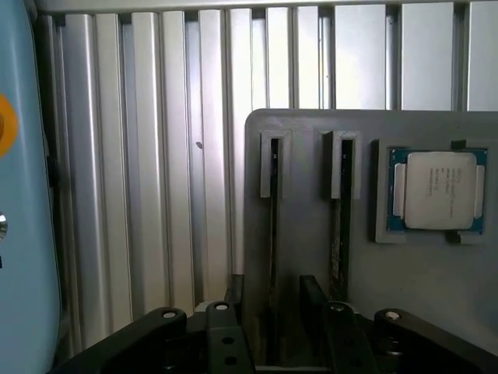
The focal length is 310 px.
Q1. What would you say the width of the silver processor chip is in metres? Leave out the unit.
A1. 0.038

